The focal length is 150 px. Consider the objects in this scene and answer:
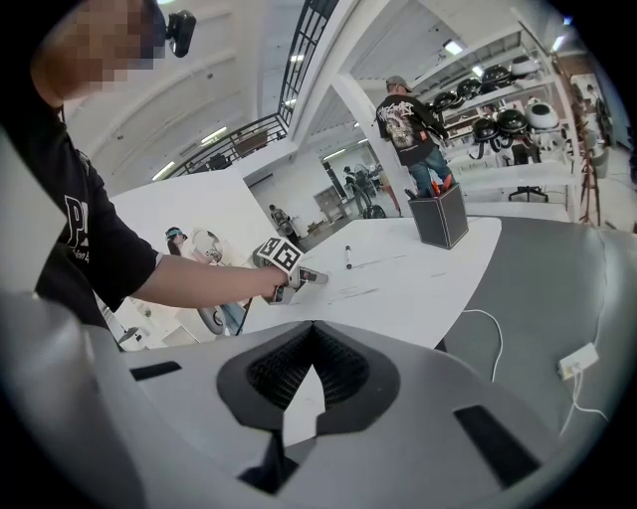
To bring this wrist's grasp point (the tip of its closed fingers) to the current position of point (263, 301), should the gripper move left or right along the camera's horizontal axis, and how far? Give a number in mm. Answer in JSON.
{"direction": "left", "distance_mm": 205}

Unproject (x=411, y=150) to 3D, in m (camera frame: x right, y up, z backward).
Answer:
(0.913, 0.955, -1.140)

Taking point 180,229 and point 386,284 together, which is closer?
point 386,284

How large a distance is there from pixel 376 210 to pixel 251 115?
257.08 inches

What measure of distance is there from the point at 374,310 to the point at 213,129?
815.0cm

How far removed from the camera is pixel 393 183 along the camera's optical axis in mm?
1985

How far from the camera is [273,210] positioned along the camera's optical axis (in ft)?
14.183

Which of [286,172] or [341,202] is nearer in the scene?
[286,172]

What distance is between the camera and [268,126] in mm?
3587

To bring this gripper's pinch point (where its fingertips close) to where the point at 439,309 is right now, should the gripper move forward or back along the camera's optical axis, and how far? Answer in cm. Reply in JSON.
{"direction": "forward", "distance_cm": 7.6}

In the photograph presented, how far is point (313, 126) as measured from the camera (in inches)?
111.07

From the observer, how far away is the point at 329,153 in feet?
14.790

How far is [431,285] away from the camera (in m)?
0.227

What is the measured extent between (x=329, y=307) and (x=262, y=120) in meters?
5.068

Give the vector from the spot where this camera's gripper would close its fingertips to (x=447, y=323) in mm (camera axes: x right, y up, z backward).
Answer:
(190, -50, -51)

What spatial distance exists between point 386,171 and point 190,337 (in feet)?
14.070

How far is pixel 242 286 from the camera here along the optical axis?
0.311 metres

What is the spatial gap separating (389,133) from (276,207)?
377.6cm

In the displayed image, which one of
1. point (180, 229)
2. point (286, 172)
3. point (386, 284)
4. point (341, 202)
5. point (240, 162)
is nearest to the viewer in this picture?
point (386, 284)

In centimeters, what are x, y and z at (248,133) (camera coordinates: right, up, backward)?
(-188.9, 325.3, -335.9)

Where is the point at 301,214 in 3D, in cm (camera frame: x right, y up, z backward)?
(-47.3, 113.0, -462.2)

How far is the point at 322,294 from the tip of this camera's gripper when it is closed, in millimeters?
302

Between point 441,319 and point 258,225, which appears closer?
point 441,319

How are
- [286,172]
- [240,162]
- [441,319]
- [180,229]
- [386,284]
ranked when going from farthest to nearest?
[286,172], [240,162], [180,229], [386,284], [441,319]

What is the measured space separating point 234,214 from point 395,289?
8.137 feet

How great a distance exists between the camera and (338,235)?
0.789 m

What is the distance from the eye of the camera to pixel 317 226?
4780 mm
